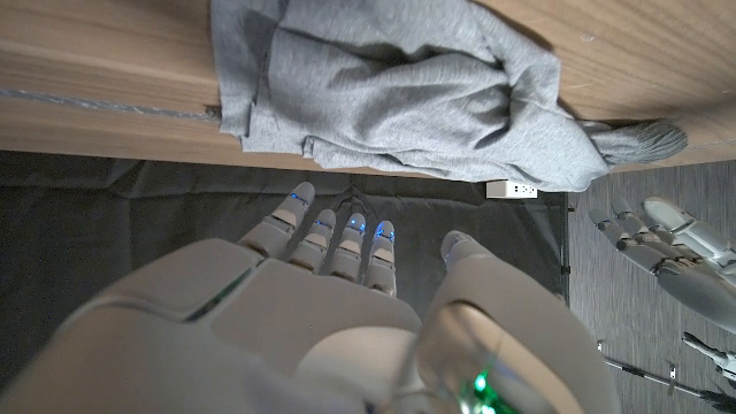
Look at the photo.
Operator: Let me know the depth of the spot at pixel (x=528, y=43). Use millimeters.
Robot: 128mm
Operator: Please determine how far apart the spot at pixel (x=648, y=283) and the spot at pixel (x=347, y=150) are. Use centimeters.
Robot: 186.4cm
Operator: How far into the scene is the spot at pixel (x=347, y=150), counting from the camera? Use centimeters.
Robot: 28.5cm
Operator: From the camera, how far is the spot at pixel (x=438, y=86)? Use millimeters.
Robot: 145mm
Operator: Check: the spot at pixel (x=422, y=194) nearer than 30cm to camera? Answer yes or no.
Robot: No
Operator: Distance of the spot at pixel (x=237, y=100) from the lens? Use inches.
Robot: 7.8in
